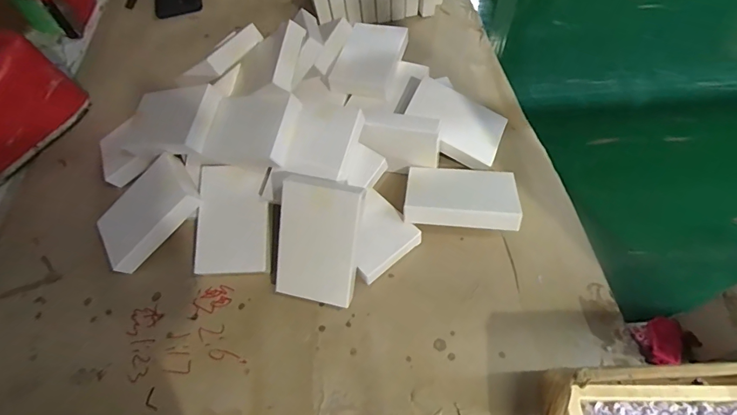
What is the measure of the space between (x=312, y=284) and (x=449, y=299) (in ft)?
0.428

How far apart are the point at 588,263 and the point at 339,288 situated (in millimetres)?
240

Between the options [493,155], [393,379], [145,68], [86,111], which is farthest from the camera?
[145,68]

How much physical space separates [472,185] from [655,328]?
0.202 metres

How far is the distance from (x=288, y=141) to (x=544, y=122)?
313mm

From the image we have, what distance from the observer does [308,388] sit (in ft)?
1.151

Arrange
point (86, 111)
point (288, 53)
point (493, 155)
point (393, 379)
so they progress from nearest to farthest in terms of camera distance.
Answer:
point (393, 379) → point (288, 53) → point (493, 155) → point (86, 111)

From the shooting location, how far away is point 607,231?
42.5cm

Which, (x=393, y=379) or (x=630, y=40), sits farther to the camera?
(x=630, y=40)

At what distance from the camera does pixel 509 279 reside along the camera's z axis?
0.392 metres

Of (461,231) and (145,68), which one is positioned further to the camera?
(145,68)

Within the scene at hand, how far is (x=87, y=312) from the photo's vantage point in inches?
16.22

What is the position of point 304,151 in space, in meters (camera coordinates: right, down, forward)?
(-0.065, -0.057, 0.415)

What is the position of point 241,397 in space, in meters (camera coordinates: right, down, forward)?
(-0.109, 0.163, 0.350)

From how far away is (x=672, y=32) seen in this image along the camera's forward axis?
0.600m

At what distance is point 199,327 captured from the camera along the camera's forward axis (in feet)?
1.279

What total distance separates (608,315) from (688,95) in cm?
35.2

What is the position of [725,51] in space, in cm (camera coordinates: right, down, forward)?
(49.8, -21.7, 57.1)

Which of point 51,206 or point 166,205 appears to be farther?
point 51,206

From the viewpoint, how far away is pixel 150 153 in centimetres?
44.7

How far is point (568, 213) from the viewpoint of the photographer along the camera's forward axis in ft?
1.385

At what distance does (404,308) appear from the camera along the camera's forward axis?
15.27 inches

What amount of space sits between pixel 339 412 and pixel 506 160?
0.307 meters
